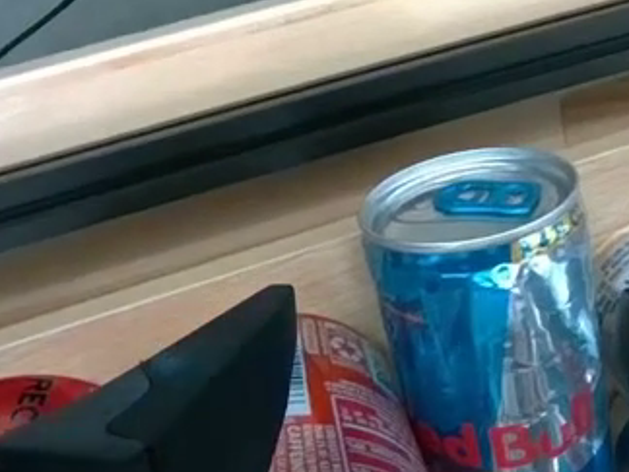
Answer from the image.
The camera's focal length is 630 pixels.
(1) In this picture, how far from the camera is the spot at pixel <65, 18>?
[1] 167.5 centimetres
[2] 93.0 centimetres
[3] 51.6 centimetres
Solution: [2] 93.0 centimetres
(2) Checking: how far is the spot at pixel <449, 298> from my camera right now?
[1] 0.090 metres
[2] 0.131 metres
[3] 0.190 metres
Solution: [2] 0.131 metres
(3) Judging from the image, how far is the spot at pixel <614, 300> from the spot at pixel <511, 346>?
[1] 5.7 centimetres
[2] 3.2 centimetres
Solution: [1] 5.7 centimetres
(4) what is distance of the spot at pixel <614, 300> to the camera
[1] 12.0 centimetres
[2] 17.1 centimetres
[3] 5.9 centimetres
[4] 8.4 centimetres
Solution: [2] 17.1 centimetres
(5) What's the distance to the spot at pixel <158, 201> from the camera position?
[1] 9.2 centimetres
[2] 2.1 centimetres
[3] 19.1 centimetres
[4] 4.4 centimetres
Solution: [3] 19.1 centimetres
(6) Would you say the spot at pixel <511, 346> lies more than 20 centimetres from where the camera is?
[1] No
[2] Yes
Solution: [1] No
